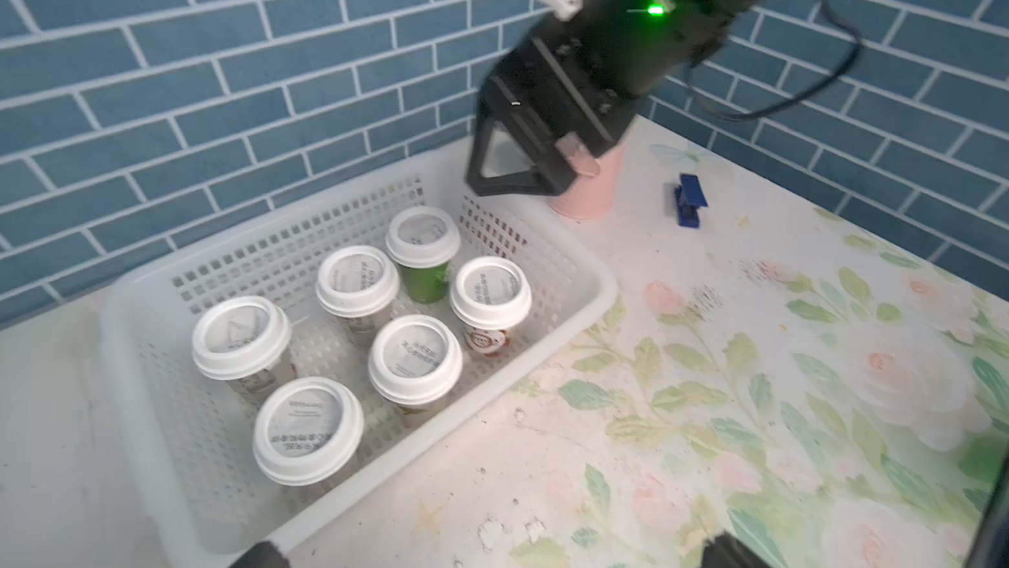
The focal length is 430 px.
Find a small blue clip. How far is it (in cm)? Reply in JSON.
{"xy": [687, 200], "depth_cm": 57.4}
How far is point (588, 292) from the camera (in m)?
0.372
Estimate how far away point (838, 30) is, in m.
0.575
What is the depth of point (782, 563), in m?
0.330
